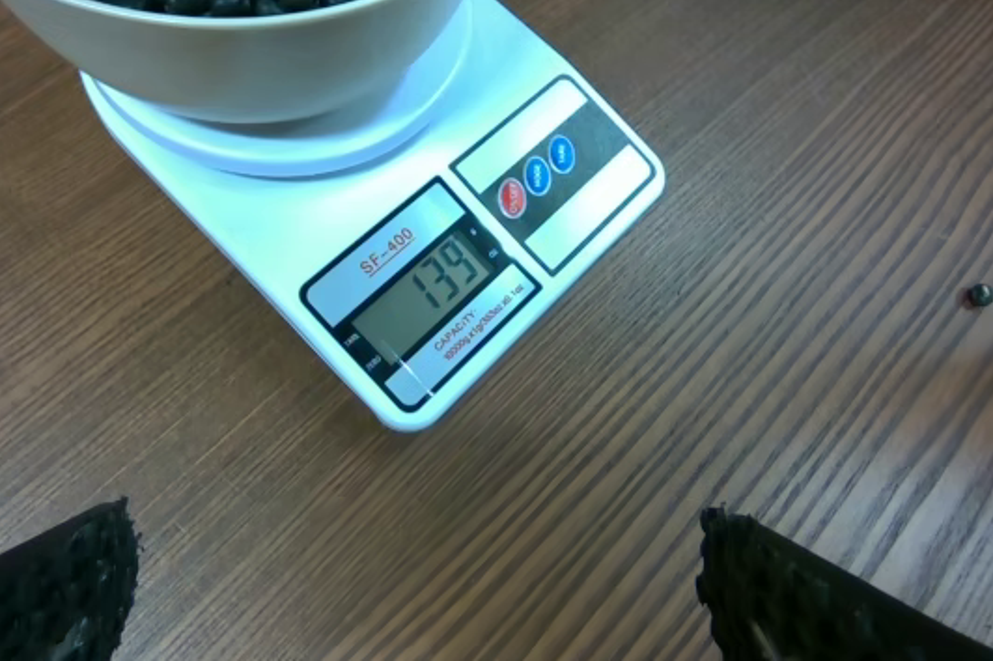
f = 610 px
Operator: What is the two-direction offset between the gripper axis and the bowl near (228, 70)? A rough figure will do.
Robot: In the end effector's frame, pointing the fingers straight at the bowl near (228, 70) calls for a shift of 5 cm to the left and 6 cm up.
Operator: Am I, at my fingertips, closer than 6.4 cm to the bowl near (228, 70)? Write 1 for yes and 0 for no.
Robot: 0
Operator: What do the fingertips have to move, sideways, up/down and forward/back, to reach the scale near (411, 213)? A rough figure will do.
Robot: 1 cm to the left, 1 cm up and 14 cm forward, relative to the hand.
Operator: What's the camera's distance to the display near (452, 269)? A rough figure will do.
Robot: Around 21 cm.
